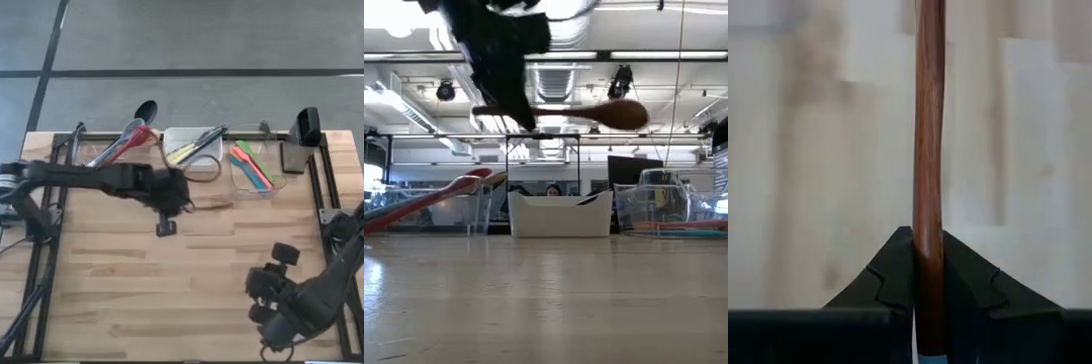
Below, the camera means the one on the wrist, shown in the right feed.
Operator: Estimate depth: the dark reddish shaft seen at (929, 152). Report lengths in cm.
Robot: 9 cm
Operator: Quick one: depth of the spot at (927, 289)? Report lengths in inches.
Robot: 3 in
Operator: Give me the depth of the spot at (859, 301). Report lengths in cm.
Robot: 6 cm
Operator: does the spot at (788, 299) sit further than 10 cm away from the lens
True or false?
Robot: true
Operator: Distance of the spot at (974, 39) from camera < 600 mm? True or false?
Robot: true
